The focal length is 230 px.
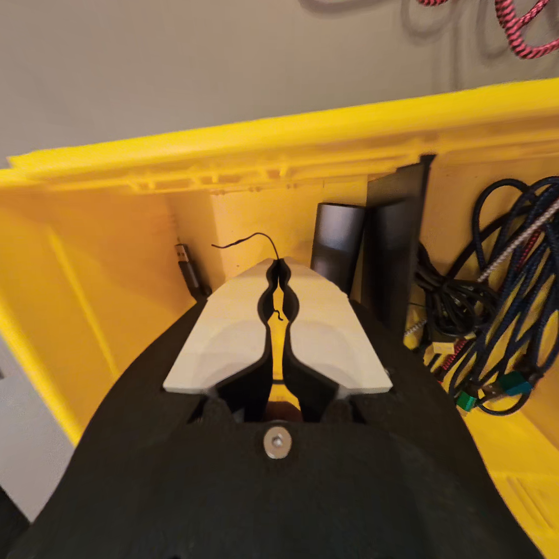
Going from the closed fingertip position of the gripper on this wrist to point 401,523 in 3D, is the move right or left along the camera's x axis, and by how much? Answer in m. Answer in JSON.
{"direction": "right", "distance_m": 0.020}

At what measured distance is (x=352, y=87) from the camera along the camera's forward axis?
0.413 feet

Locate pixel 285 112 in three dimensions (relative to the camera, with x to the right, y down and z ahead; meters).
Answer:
(0.003, -0.095, 0.134)

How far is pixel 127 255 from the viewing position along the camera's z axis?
0.127 metres

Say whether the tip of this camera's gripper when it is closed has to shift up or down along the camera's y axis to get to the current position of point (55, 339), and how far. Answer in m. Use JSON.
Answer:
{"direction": "down", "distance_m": 0.035}

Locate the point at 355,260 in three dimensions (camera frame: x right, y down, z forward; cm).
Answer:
(4.5, -1.1, 14.0)

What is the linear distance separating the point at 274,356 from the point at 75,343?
135 mm

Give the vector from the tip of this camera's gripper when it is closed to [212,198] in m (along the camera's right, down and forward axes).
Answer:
(-0.044, -0.043, 0.013)

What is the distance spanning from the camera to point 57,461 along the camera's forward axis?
32.4cm

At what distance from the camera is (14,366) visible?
0.822 feet

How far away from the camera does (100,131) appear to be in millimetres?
148

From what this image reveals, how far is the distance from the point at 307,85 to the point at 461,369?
214 millimetres

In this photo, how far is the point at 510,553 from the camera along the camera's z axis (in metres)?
0.038

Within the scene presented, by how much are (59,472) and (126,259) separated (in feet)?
1.400

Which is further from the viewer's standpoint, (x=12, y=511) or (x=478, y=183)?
(x=12, y=511)

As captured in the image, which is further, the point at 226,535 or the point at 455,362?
the point at 455,362

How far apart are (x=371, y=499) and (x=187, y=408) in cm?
4.3

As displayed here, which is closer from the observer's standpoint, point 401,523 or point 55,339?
point 401,523

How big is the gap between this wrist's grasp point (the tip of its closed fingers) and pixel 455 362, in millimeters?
155

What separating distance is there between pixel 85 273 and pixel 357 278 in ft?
0.501

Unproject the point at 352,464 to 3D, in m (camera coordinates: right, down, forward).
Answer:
(0.014, 0.036, 0.046)

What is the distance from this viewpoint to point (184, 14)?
12.1 cm

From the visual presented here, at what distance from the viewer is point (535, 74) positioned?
0.379 ft

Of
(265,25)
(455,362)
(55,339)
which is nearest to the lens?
(55,339)

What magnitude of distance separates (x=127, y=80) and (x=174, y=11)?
4.3cm

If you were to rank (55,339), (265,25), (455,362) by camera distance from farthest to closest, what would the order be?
(455,362) > (265,25) > (55,339)

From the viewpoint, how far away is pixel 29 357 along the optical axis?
0.087m
